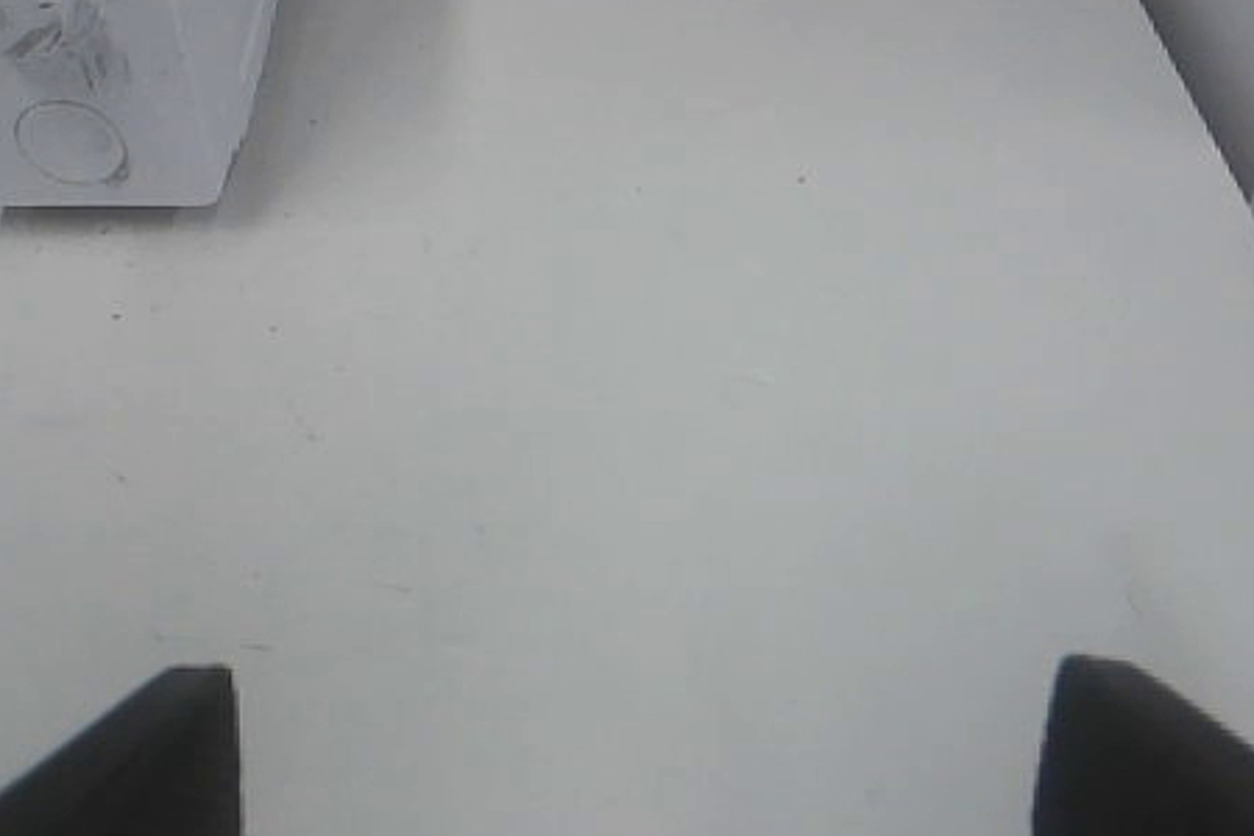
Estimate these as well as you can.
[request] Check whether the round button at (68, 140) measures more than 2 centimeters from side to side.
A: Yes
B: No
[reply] A: Yes
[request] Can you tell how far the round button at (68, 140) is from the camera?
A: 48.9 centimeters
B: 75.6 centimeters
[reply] A: 48.9 centimeters
